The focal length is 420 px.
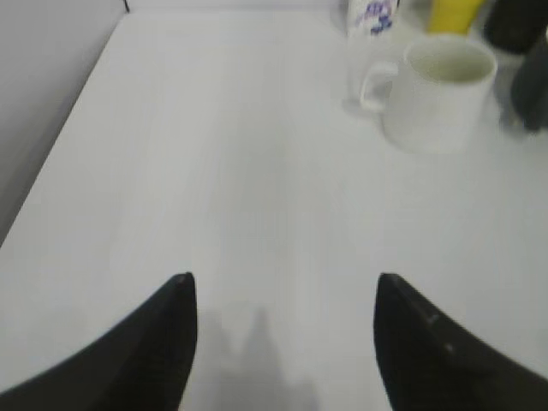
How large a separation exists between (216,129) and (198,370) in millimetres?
246

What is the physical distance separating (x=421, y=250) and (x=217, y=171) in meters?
0.20

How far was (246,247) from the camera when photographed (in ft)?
1.17

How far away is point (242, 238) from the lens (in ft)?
1.19

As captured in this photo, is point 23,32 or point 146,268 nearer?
point 146,268

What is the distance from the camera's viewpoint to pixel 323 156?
0.42 m

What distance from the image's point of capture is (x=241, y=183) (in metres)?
0.40

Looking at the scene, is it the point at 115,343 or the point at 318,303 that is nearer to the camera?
the point at 115,343

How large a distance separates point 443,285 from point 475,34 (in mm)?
381

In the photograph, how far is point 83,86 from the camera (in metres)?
0.53

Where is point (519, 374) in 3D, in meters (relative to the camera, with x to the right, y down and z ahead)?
(0.041, 0.030, 0.070)

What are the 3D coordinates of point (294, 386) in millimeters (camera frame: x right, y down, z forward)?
(14, 132, 285)

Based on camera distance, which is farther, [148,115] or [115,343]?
[148,115]

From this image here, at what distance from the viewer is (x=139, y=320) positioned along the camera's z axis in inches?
3.57

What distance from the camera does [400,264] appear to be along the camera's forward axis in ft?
1.12

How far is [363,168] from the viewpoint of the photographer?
16.06 inches

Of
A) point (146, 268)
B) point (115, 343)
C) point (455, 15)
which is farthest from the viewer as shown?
point (455, 15)

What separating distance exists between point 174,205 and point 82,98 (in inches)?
8.10

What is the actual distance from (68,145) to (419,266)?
0.36 meters

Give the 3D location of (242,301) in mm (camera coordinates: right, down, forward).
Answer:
(-24, 85, 325)

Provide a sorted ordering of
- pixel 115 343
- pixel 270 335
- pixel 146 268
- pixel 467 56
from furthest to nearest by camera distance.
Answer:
pixel 467 56
pixel 146 268
pixel 270 335
pixel 115 343

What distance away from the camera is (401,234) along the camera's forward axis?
358 millimetres

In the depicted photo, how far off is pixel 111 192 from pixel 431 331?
36.5 centimetres
